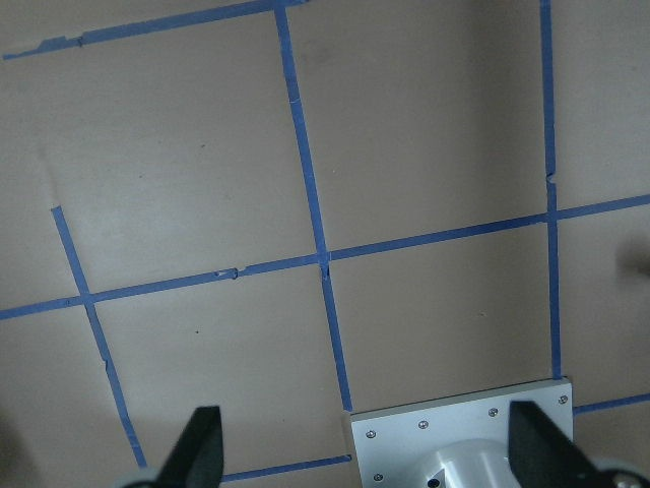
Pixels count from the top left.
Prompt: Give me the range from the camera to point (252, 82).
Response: I'd estimate 17.1 inches.

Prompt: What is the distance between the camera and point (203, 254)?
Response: Estimated at 18.9 inches.

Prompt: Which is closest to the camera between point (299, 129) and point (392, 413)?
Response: Going with point (299, 129).

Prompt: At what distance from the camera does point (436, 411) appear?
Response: Close to 21.1 inches.

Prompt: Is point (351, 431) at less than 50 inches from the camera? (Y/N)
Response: Y

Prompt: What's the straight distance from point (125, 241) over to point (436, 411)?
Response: Best guess: 15.1 inches.

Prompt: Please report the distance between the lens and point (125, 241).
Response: Estimated at 18.6 inches.

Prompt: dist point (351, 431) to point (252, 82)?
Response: 15.4 inches or so.

